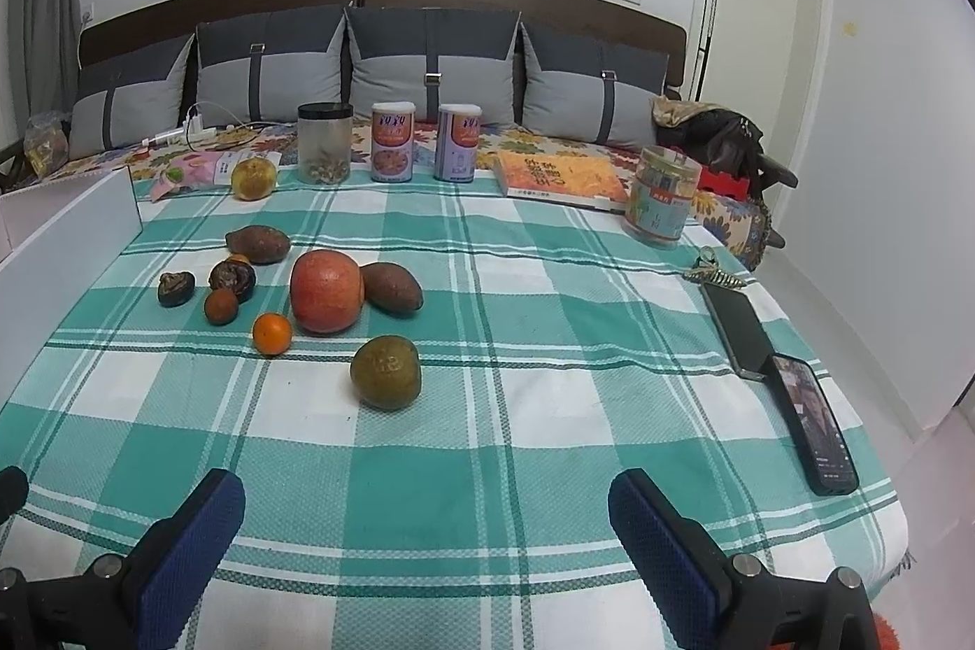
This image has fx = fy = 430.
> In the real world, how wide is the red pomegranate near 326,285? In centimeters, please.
Approximately 5.6 cm
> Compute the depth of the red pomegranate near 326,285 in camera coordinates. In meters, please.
Approximately 0.314 m
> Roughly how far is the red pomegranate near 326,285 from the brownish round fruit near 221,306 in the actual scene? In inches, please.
Approximately 4.1 in
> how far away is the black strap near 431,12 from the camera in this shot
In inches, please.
Approximately 43.5 in
